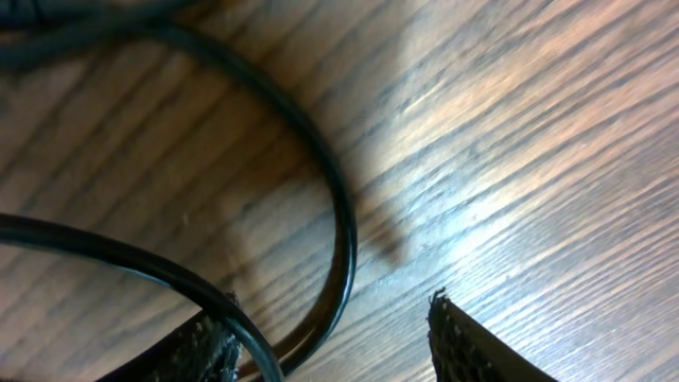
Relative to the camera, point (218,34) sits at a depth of 73 mm.
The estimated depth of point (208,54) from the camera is 73 mm.
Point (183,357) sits 63 mm from the camera.
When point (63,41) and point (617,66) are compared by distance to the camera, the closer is point (63,41).
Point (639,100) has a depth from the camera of 96 mm.
